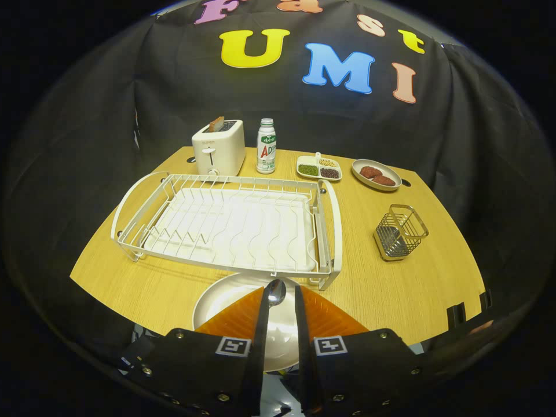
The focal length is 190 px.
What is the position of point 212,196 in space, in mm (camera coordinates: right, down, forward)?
(-167, -36, 461)

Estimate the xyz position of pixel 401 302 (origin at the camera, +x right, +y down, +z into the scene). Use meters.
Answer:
(0.231, 0.200, 0.257)

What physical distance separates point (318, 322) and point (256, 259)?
0.265 metres

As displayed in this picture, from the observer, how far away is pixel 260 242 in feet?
1.232

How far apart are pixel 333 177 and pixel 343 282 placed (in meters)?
0.412

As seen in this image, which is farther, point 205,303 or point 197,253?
point 197,253

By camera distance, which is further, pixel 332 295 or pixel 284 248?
pixel 284 248

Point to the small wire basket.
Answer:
(399,232)

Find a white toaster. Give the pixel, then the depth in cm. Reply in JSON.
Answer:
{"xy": [219, 147], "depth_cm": 47.3}

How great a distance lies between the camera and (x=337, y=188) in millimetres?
580

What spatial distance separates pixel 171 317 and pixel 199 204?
31.7 centimetres

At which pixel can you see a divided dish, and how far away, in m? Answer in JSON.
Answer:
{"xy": [318, 167], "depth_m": 0.641}

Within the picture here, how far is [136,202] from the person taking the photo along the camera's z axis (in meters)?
0.451

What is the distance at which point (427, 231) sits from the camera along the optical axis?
0.282 metres

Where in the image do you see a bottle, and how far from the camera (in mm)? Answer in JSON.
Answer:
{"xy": [266, 146], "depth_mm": 520}

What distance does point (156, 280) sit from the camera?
279mm

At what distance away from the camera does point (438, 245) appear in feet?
1.231

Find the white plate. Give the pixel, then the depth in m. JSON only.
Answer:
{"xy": [221, 303], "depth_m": 0.249}

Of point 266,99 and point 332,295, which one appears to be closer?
point 332,295

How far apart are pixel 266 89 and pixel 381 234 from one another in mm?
819

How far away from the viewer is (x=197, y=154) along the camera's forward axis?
1.593 ft

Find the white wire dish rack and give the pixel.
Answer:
(234, 220)

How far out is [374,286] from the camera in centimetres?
29.4
